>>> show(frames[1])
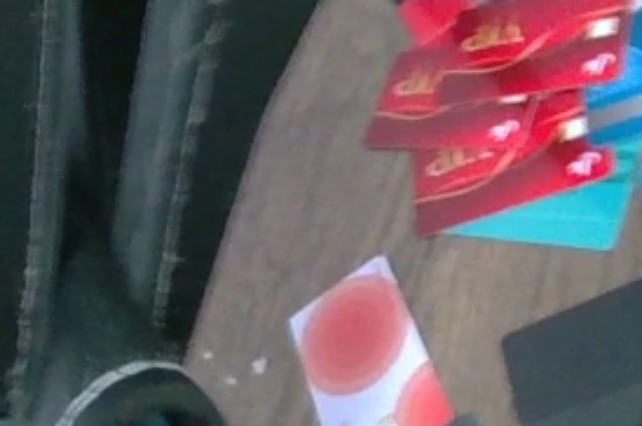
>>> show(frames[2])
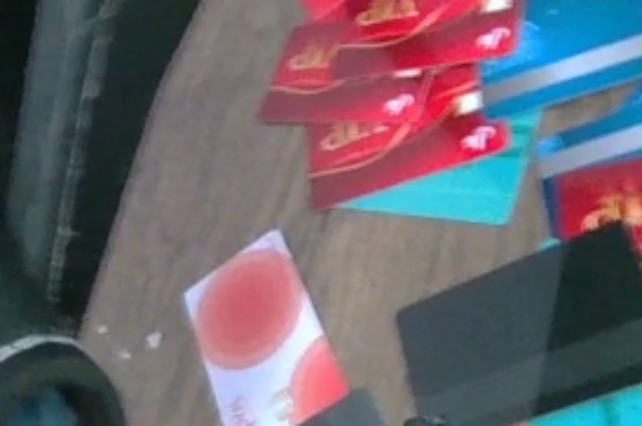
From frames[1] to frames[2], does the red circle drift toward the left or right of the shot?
left
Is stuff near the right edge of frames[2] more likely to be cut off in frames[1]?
yes
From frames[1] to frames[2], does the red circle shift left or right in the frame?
left
